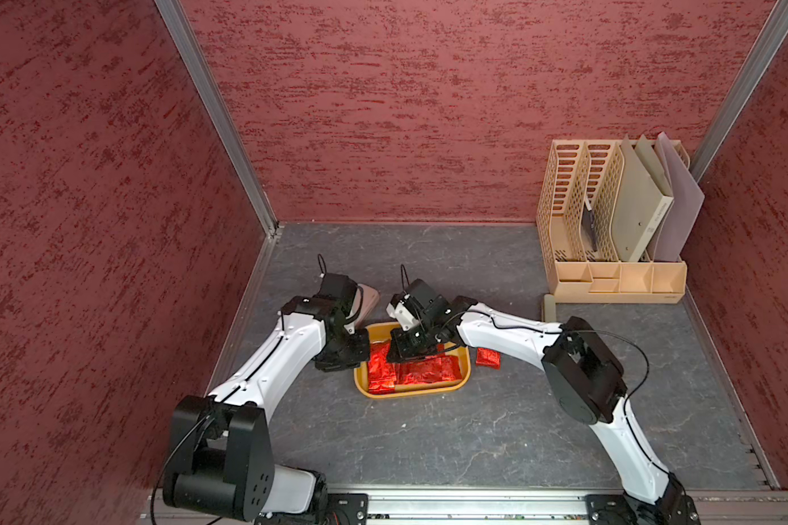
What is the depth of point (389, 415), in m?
0.878
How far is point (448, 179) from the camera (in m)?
1.149
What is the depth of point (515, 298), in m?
1.081
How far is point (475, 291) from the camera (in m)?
1.083
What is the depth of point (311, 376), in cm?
93.0
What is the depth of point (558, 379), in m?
0.552
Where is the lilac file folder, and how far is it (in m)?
(673, 239), 1.026 m
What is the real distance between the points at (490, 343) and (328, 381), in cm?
44.7
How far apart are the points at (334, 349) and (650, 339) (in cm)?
75.4
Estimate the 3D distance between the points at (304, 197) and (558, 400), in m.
0.925
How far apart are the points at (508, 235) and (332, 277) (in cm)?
62.8
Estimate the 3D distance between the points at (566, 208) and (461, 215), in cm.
31.3
